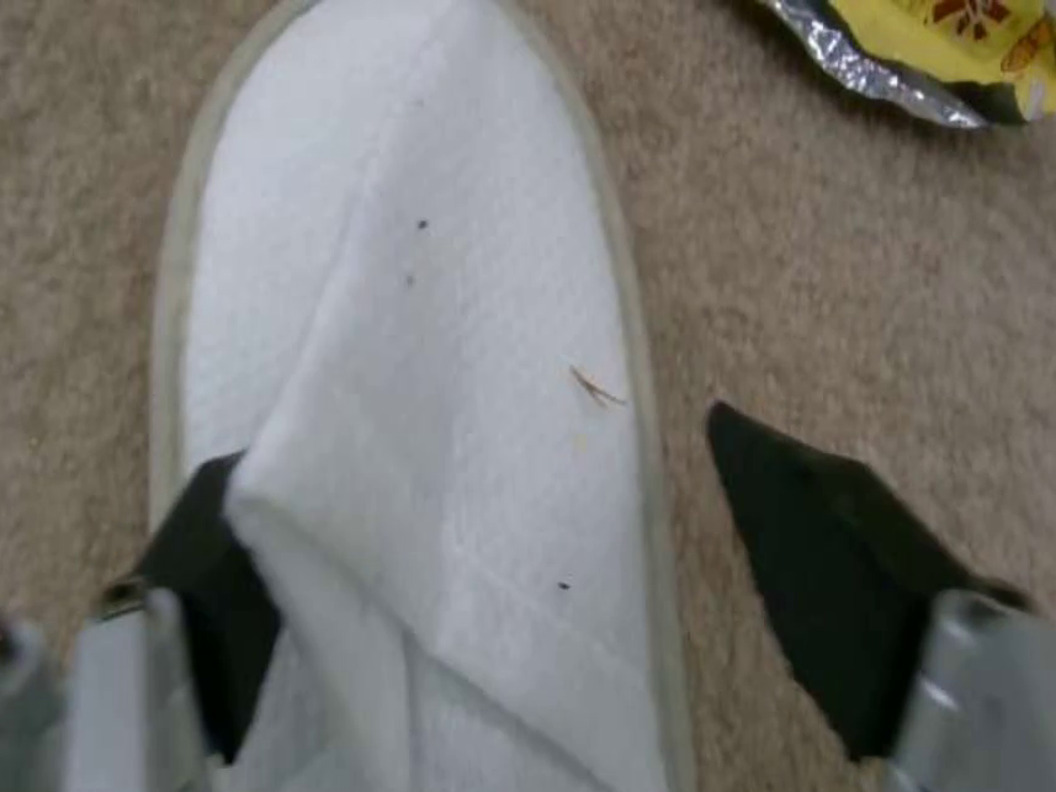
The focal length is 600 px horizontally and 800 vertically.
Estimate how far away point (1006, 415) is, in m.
0.156
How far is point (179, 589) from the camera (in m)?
0.079
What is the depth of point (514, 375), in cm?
11.8
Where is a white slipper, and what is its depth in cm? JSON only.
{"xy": [438, 312], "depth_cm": 11.3}
